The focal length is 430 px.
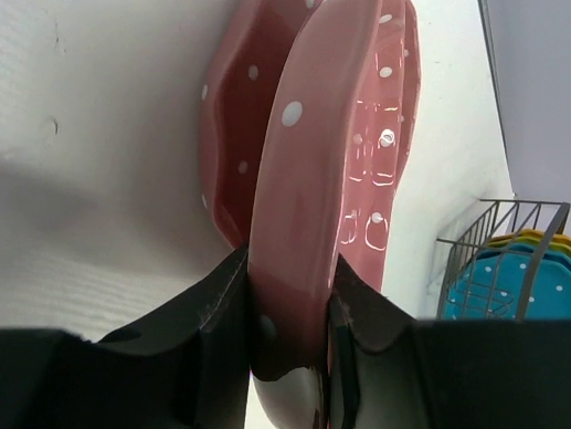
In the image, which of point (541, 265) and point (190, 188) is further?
point (541, 265)

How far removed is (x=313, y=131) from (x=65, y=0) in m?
0.091

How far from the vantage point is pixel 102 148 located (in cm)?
15.8

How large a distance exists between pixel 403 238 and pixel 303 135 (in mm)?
332

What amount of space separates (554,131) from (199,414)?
0.745 metres

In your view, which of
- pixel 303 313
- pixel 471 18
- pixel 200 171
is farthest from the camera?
pixel 471 18

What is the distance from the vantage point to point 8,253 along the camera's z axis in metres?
0.144

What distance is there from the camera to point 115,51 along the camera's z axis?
0.152 meters

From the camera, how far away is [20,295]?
151mm

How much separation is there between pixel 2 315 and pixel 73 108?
0.073 meters

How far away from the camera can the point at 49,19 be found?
13.3 cm

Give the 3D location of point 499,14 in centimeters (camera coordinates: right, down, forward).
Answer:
(25.2, -23.5, 48.6)

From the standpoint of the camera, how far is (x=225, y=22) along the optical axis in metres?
0.185

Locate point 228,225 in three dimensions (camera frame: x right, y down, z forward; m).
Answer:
(-0.024, 0.004, 0.188)

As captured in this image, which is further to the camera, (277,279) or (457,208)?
(457,208)

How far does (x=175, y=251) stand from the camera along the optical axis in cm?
19.9

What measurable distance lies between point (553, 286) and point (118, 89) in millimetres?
560

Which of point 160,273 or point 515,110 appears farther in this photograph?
point 515,110

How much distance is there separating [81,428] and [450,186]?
509 millimetres

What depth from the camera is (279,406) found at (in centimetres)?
12.2

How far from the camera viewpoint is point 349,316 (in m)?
0.084

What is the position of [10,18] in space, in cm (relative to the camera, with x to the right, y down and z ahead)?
(-7.9, -5.7, 12.6)

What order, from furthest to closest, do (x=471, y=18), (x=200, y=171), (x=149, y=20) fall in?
(x=471, y=18) > (x=200, y=171) > (x=149, y=20)
